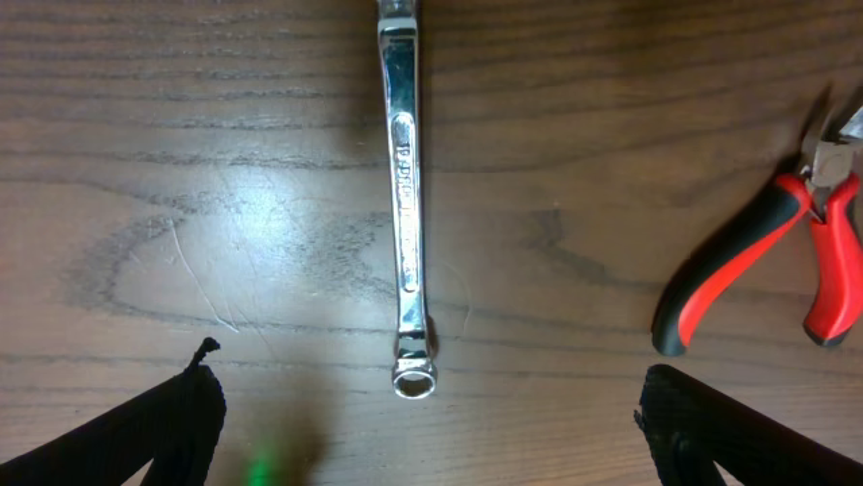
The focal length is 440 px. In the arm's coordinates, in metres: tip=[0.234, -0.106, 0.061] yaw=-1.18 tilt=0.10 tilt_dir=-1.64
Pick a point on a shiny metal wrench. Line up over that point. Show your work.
Shiny metal wrench: pixel (414, 371)
Going straight down, the gripper lands at: (410, 250)
Gap right in the picture ~ 0.000 m
Gap up in the picture ~ -0.052 m
Picture right, in the arm's axes = (cos(yaw), sin(yaw)) = (cos(-1.18), sin(-1.18)) = (0.381, -0.925)
Picture up, in the arm's axes = (-sin(yaw), cos(yaw)) = (0.925, 0.381)
Move = gap right * picture right + gap up * picture up = 0.000 * (0.381, -0.925) + (-0.052) * (0.925, 0.381) = (-0.048, -0.020) m
Goal = tip + move = (0.234, -0.106) + (-0.048, -0.020) = (0.186, -0.126) m
Distance to move = sqrt((-0.048)**2 + (-0.020)**2) = 0.052 m
Lined up to begin with (within 0.02 m)? 0.052 >= 0.02, so no
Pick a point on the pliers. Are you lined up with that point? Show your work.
Pliers: pixel (813, 189)
Going straight down, the gripper lands at: (410, 250)
Gap right in the picture ~ 0.137 m
Gap up in the picture ~ 0.023 m
Picture right, in the arm's axes = (cos(yaw), sin(yaw)) = (cos(-1.18), sin(-1.18)) = (0.381, -0.925)
Picture up, in the arm's axes = (-sin(yaw), cos(yaw)) = (0.925, 0.381)
Move = gap right * picture right + gap up * picture up = 0.137 * (0.381, -0.925) + 0.023 * (0.925, 0.381) = (0.073, -0.118) m
Goal = tip + move = (0.234, -0.106) + (0.073, -0.118) = (0.307, -0.224) m
Distance to move = sqrt(0.073**2 + (-0.118)**2) = 0.139 m
Lined up (within 0.02 m)? 0.139 >= 0.02, so no
